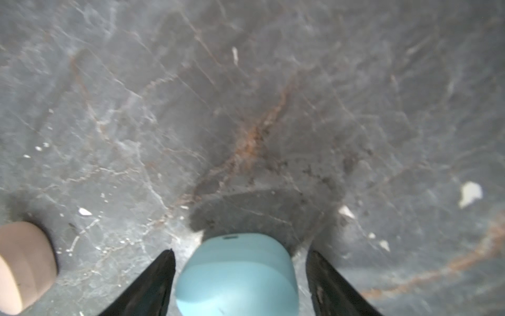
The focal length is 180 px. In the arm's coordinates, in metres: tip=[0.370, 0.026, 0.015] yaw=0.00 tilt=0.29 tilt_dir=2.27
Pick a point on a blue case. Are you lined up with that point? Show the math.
Blue case: at (236, 273)
Going straight down, the gripper lands at: (244, 259)
Offset right in the picture ≈ -0.001 m
Offset up in the picture ≈ 0.008 m (as if seen from straight overhead; perspective puts the point's pixel below the landing spot)
Picture right, in the arm's axes = (cos(yaw), sin(yaw)) = (cos(0.00), sin(0.00)) = (1.000, 0.000)
Picture up, in the arm's axes = (-sin(yaw), cos(yaw)) = (0.000, 1.000)
Move = offset right * picture right + offset up * picture up = -0.001 * (1.000, 0.000) + 0.008 * (0.000, 1.000) = (-0.001, 0.008) m
New position = tip + move = (0.370, 0.026) + (-0.001, 0.008) = (0.369, 0.034) m
Distance to move = sqrt((-0.001)^2 + 0.008^2) = 0.008 m
Lined up (within 0.02 m)? 0.008 < 0.02, so yes
